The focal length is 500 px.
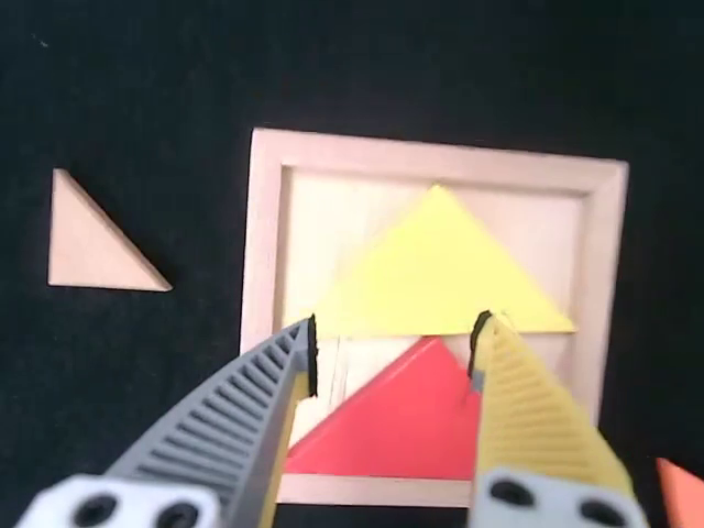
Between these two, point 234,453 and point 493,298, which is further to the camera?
point 493,298

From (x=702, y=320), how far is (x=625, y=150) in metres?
0.066

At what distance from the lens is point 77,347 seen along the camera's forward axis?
0.157 meters

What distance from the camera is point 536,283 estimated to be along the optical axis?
6.51 inches

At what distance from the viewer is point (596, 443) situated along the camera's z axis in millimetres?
86

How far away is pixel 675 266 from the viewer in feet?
0.558

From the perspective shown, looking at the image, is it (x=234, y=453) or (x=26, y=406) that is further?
(x=26, y=406)

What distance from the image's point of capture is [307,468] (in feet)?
0.535

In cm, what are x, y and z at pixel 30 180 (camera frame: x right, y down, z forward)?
(-9.3, -2.3, 15.1)

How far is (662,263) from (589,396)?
0.051m

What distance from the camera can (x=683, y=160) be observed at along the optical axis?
0.167 metres

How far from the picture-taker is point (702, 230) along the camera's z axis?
0.556 ft

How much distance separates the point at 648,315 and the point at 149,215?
16.8cm

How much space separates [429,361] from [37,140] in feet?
0.453

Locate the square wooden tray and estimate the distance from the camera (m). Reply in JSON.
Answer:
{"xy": [265, 276], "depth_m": 0.158}

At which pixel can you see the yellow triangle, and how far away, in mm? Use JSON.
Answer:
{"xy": [440, 270], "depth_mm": 161}

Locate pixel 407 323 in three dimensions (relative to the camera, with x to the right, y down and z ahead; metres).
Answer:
(0.022, 0.021, 0.162)

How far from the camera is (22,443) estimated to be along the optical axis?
159 mm

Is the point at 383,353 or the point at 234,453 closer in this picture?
the point at 234,453

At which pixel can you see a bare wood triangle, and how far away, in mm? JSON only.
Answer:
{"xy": [97, 243], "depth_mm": 152}
